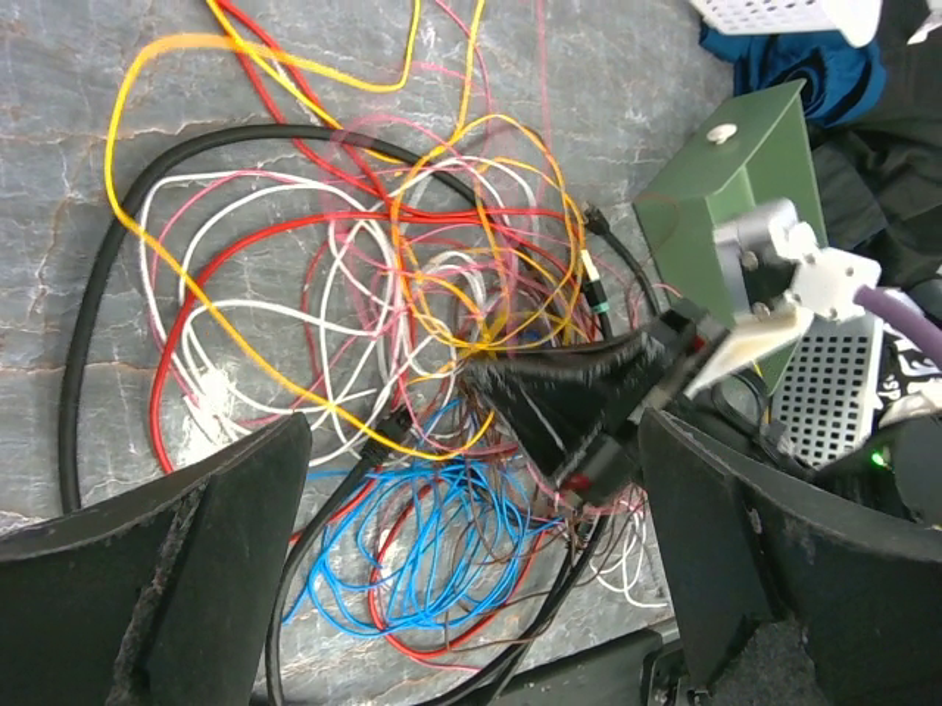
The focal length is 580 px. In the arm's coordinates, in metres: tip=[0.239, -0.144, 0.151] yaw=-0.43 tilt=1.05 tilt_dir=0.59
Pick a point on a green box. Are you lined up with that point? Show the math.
Green box: at (711, 183)
Going straight down, the gripper lands at: (262, 388)
Offset right in the image ≈ 0.289 m
Offset up in the image ≈ 0.125 m
Image right, in the arm's axes = (cos(yaw), sin(yaw)) = (cos(-0.43), sin(-0.43)) = (0.909, -0.417)
Image up, in the arm's axes = (-sin(yaw), cos(yaw)) = (0.417, 0.909)
Move = offset right · image right + offset up · image up = 0.289 · (0.909, -0.417) + 0.125 · (0.417, 0.909) = (0.315, -0.007) m
New position = tip + move = (0.239, -0.144) + (0.315, -0.007) = (0.554, -0.151) m
Length of the move = √(0.315² + (-0.007)²) = 0.315 m
Lined up (within 0.02 m)? 0.315 ≥ 0.02, so no
